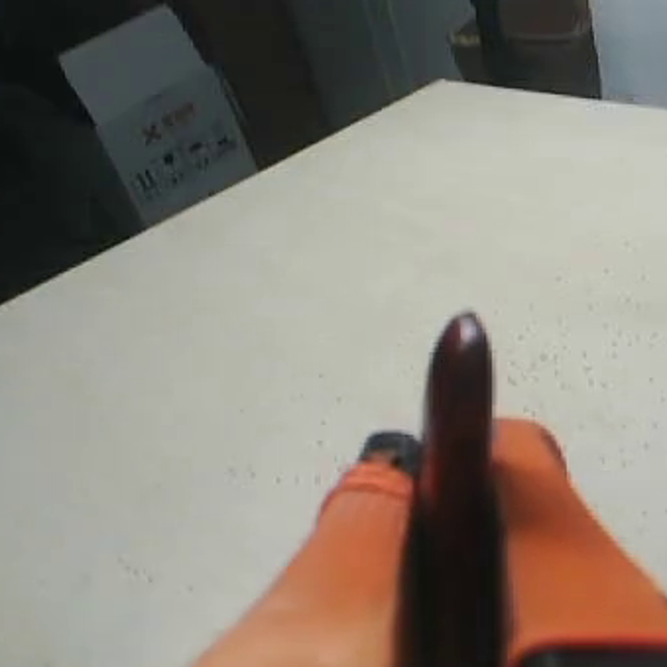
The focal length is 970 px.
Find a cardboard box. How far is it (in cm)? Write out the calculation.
Pixel: (162, 111)
Edges: (101, 142), (223, 82)
Size in pixels = √((223 - 101)² + (142 - 82)²) = 136 px
Physical size ≈ 20.9 cm
Distance from the camera = focal length × physical size / size in pixels = 970 × 20.9 / 136 = 149.1 cm
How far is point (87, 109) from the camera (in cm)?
135.1
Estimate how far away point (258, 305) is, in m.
0.562
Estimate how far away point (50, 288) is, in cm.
65.3
